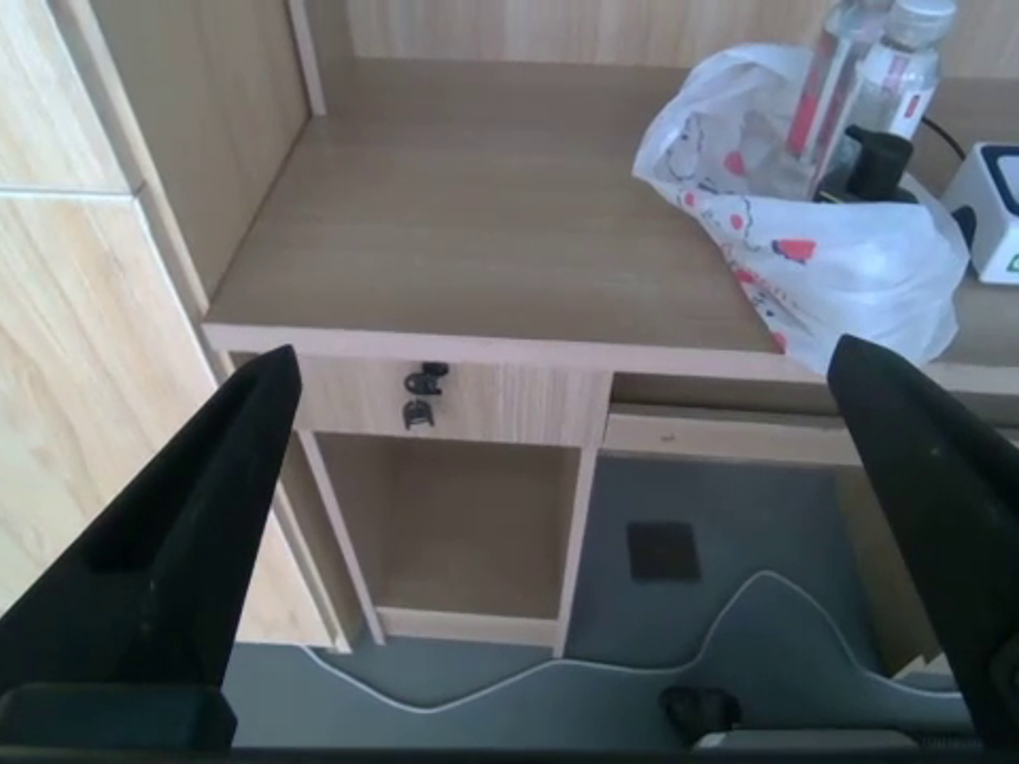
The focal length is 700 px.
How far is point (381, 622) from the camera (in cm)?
98.9
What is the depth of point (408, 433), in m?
0.622
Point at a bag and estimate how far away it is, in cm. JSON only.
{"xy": [848, 268], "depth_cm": 45.2}
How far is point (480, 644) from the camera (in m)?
1.037
